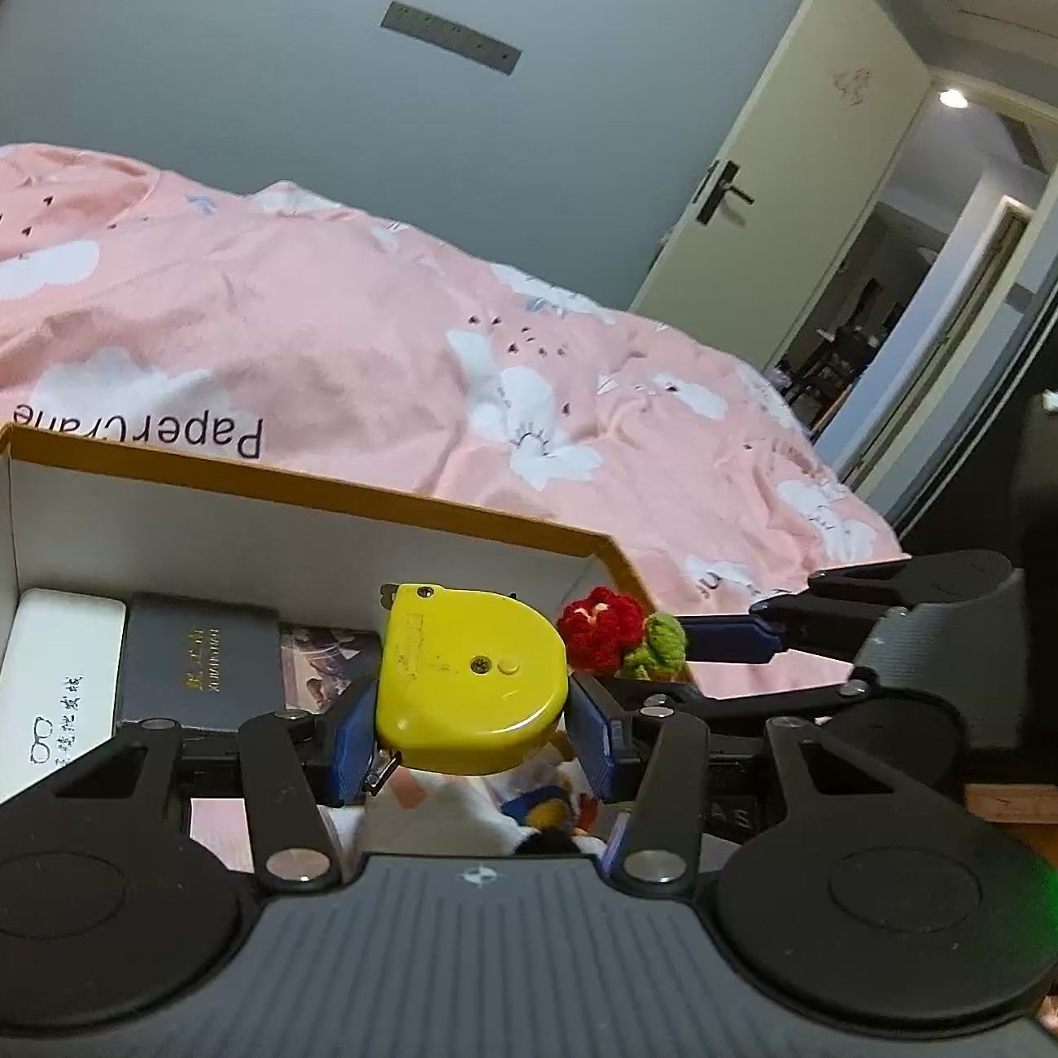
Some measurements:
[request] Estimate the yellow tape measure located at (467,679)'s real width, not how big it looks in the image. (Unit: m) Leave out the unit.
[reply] 0.045
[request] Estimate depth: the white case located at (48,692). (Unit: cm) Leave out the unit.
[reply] 19.4
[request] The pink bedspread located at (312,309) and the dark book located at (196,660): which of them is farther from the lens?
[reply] pink bedspread
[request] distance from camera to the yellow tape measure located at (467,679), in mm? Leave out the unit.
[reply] 142
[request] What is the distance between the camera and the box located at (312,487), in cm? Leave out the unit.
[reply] 24.4
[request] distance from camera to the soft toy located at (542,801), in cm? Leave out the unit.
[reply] 23.4
